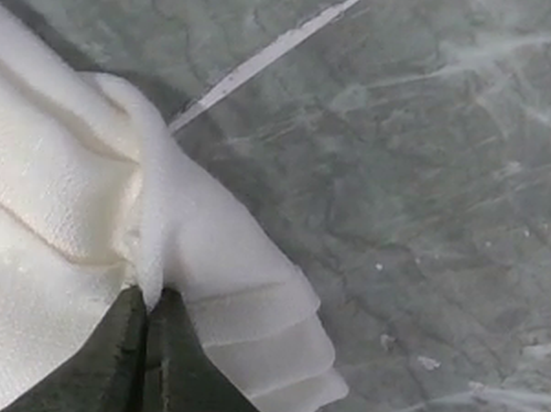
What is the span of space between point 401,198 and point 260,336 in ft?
0.14

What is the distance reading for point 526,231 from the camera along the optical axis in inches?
6.33

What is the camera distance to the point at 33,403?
0.08 meters

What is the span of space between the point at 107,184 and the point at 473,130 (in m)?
0.07

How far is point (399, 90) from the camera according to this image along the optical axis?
0.15m

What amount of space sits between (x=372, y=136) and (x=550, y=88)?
0.04 m

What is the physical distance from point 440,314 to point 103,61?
0.301ft

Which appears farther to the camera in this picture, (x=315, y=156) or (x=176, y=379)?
(x=315, y=156)

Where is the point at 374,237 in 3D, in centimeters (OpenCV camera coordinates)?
(2.1, 0.7, 15.9)

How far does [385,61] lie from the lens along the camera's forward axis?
5.73 inches

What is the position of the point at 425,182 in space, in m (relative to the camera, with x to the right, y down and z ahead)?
(0.031, -0.005, 0.155)

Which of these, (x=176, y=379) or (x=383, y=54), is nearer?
(x=176, y=379)

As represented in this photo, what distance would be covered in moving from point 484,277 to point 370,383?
35 millimetres

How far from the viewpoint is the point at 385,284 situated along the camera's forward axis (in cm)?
16.3

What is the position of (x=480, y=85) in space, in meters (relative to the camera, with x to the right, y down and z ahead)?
(0.040, -0.024, 0.149)

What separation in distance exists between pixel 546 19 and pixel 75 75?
91 mm

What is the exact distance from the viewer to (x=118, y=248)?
5.75 inches

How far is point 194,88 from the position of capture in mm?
144

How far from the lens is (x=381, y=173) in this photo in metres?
0.15

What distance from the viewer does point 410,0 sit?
0.466 ft
